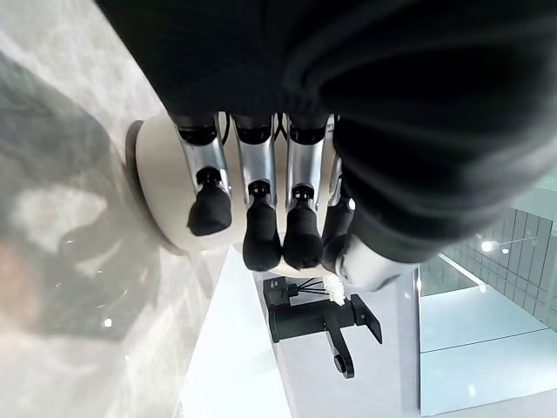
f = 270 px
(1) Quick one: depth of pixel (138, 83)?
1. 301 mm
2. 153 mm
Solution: 2.
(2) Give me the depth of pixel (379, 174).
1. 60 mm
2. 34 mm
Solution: 1.
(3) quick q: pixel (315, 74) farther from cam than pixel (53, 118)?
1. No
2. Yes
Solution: 1.
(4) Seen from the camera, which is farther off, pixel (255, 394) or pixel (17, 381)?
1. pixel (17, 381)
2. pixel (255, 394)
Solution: 2.
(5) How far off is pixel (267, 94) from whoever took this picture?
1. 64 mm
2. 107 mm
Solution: 1.
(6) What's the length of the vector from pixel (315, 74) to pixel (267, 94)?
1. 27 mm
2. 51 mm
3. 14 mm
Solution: 3.
